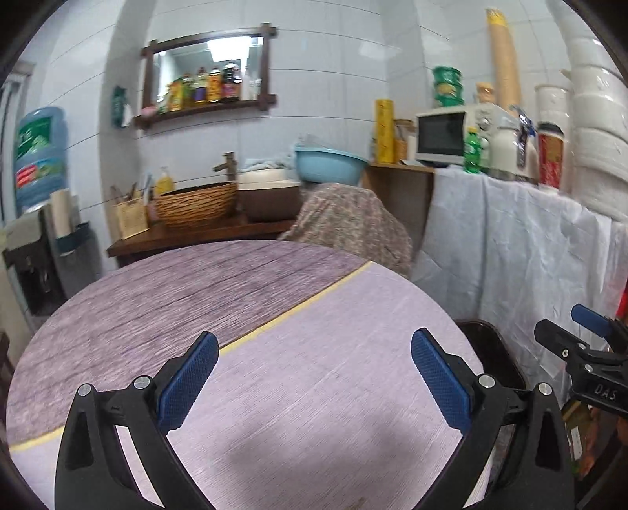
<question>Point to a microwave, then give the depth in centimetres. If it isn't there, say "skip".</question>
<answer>[444, 135], 79 centimetres</answer>
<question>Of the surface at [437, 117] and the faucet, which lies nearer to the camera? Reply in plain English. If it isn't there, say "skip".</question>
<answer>Of the surface at [437, 117] and the faucet, the one in front from the camera's view is the surface at [437, 117].</answer>
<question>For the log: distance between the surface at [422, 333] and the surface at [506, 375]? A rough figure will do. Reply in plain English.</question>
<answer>Straight-line distance, the surface at [422, 333] to the surface at [506, 375]: 56 centimetres.</answer>
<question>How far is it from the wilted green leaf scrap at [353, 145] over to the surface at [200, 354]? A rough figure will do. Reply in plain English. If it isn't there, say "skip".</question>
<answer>skip</answer>
